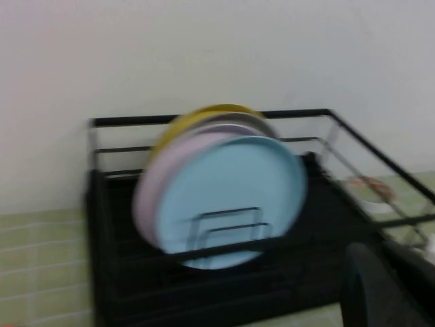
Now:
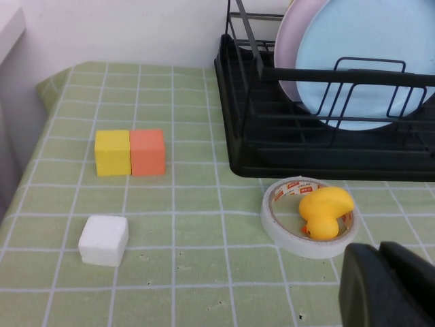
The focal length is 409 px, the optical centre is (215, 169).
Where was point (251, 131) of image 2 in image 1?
[116, 300]
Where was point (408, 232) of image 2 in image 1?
out of view
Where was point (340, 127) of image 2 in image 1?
[211, 267]
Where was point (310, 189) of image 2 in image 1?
out of view
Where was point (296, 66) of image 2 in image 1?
[156, 221]
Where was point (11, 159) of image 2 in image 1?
out of view
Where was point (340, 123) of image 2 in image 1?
[208, 267]
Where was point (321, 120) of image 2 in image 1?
[190, 267]
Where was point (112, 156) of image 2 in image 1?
out of view
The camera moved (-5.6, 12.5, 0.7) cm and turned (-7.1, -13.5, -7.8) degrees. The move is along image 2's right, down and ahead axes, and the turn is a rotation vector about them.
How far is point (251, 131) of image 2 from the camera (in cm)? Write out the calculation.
Match in image 1: (116, 300)
Lens distortion: small
With the camera's turn undone = (116, 300) rotated by (7.1, 13.5, 7.8) degrees = (203, 235)
Disparity in y = 235 - 131 = 104 px
Pixels from centre = 235 - 169 = 66 px
Depth = (focal length * move down - pixels from centre * move ahead) / disparity = (409 * 12.5 - 66 * 0.7) / 104 = (5112.5 - 46.2) / 104 = 5066.3 / 104 = 48.7 cm
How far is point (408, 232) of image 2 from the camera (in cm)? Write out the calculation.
Match in image 1: out of view, so can't triangulate
Depth by eye: about 42.3 cm
